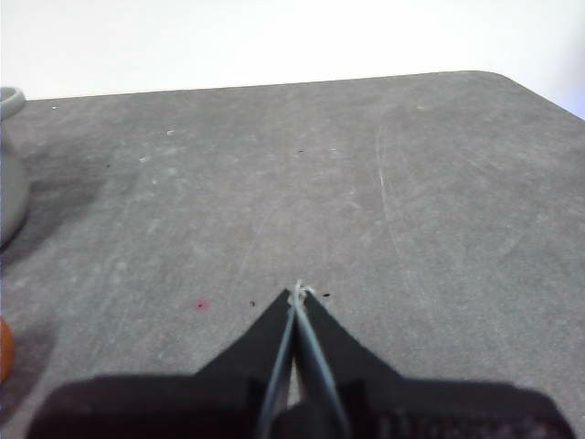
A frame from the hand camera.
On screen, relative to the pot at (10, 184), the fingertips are lower.
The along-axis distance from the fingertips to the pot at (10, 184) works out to 21.8 cm.
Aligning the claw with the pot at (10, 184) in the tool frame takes 24.1 cm left and 2.6 cm down.
